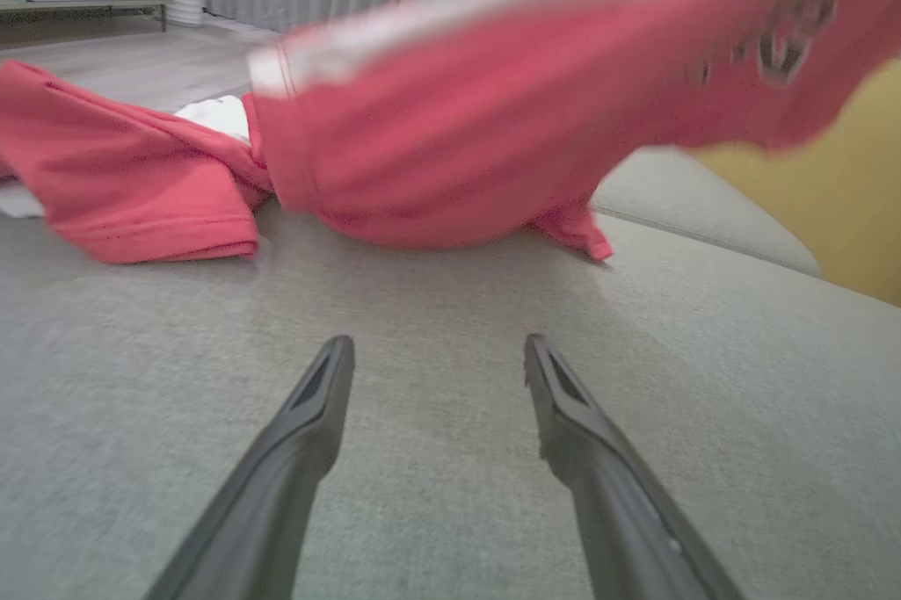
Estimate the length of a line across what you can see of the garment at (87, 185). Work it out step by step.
Actual size: about 6.7 cm
Endpoints: (68, 240), (116, 102)
Size in the image = sqrt((116 - 68)^2 + (240 - 102)^2) = 146 px
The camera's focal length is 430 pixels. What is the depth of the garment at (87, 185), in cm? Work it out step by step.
Distance = focal length * actual size / size in the image = 430 * 6.7 / 146 = 19.7 cm
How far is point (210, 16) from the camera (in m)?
3.103
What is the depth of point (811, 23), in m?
0.151
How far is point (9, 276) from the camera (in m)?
0.181
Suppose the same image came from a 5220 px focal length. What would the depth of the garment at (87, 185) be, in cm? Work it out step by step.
Distance = focal length * actual size / size in the image = 5220 * 6.7 / 146 = 239.5 cm
